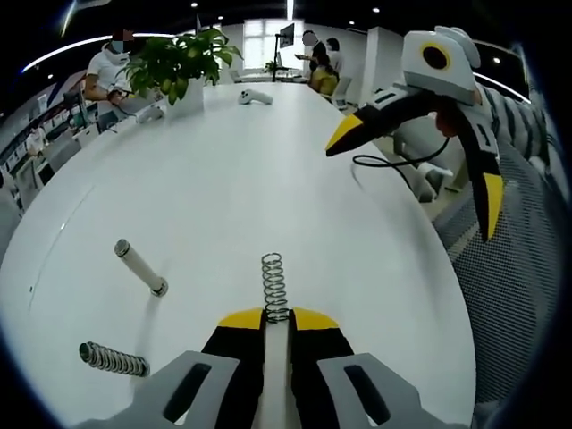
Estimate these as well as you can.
Compare the surface at column 256, row 304 with the surface at column 313, row 195: which one is closer to the camera?
=> the surface at column 256, row 304
Looking at this photo, what's the depth of the surface at column 349, row 99, in cm?
=> 379.5 centimeters
Estimate the camera's range to the surface at column 328, row 271. In cm, please.
=> 14.7 centimeters
What's the camera's distance to the surface at column 199, row 254, in cm?
=> 15.2 centimeters
